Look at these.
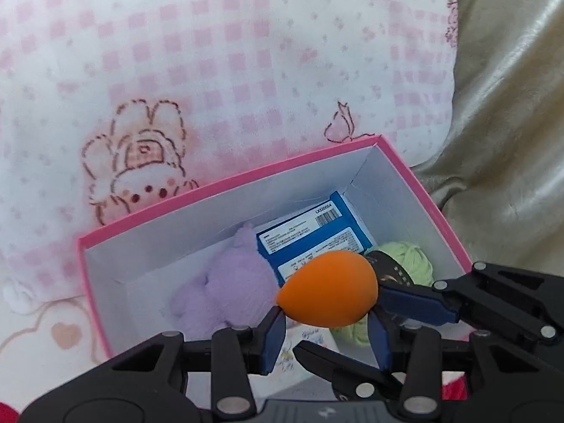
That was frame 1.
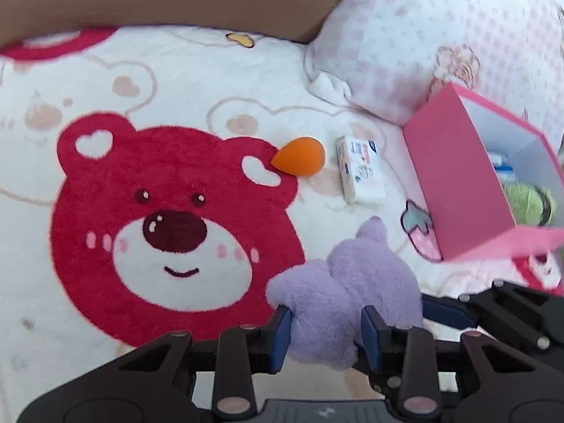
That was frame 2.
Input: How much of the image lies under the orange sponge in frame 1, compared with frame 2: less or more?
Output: less
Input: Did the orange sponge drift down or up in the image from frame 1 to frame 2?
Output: up
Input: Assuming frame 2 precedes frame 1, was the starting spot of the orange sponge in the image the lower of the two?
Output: no
